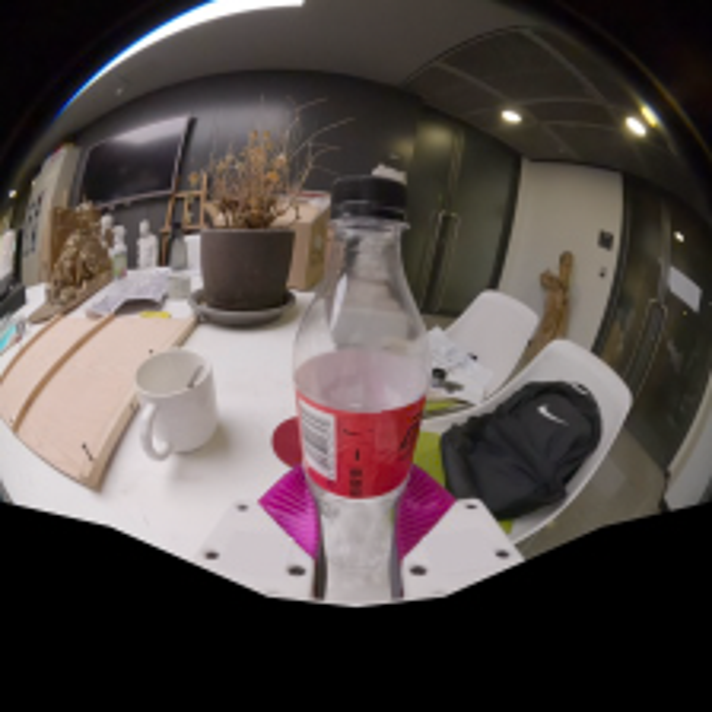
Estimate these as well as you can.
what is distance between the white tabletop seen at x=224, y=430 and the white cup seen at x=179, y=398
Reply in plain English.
A string stretched from the white tabletop seen at x=224, y=430 to the white cup seen at x=179, y=398 would measure 9.8 centimeters.
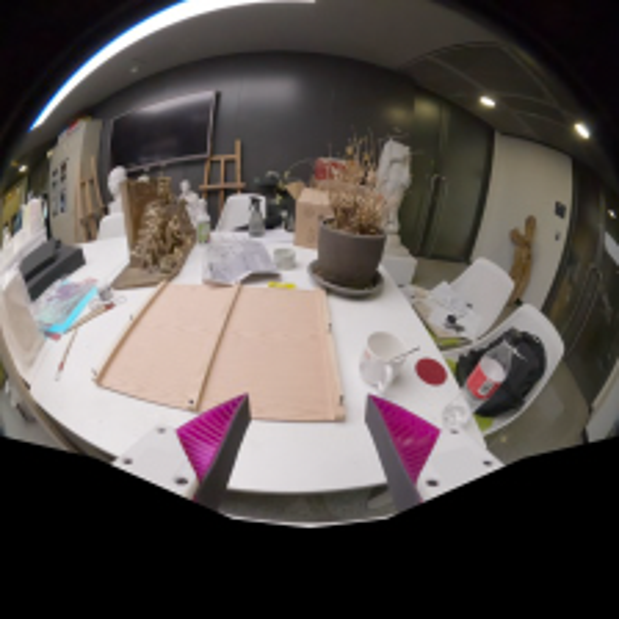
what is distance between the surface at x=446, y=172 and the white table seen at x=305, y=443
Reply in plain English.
A string stretched from the surface at x=446, y=172 to the white table seen at x=305, y=443 would measure 368.7 centimeters.
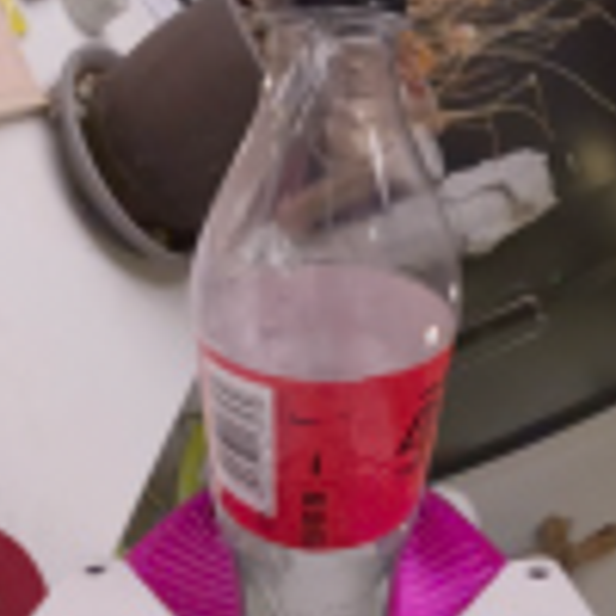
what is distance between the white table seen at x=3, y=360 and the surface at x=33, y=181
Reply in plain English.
A string stretched from the white table seen at x=3, y=360 to the surface at x=33, y=181 would measure 16.7 centimeters.
